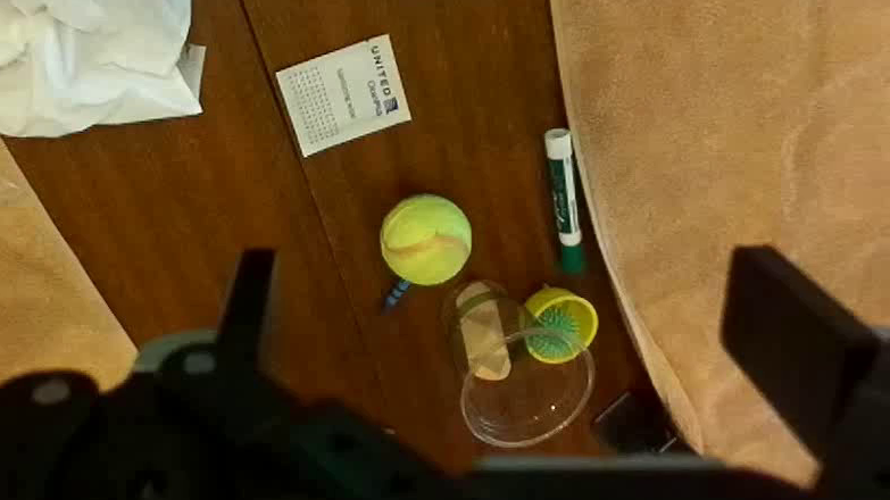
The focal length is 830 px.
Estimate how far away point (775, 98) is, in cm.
64.1
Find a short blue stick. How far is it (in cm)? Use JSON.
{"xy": [397, 294], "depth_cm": 63.4}
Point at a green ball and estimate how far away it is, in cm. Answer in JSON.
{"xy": [425, 239], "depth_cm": 56.2}
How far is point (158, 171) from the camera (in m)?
0.560
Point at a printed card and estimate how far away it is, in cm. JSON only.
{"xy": [344, 94], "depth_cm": 56.5}
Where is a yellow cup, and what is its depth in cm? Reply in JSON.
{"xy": [587, 313], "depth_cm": 64.7}
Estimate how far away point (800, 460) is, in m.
0.783
